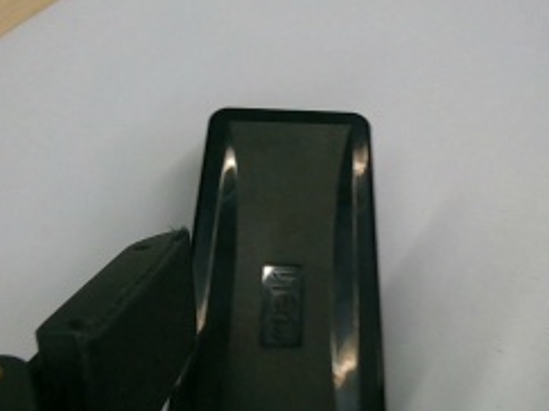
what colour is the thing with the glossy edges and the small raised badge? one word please black
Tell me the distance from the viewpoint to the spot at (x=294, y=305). about 12.2 cm
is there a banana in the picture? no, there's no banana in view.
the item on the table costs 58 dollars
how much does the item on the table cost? 58 dollars
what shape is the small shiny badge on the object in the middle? it's a small rectangle.
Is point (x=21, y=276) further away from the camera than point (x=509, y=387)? yes
